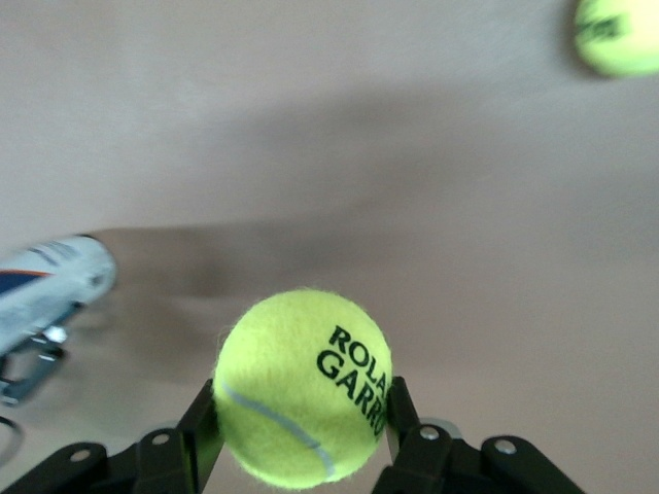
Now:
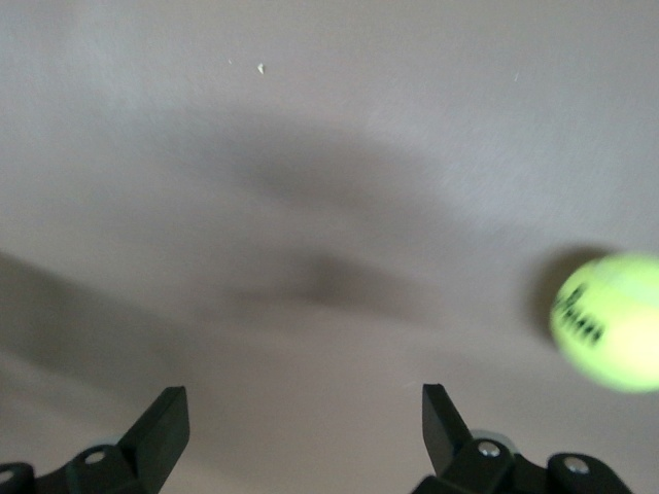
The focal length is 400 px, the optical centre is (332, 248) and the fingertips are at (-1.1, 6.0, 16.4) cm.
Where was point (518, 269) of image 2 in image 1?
[535, 18]
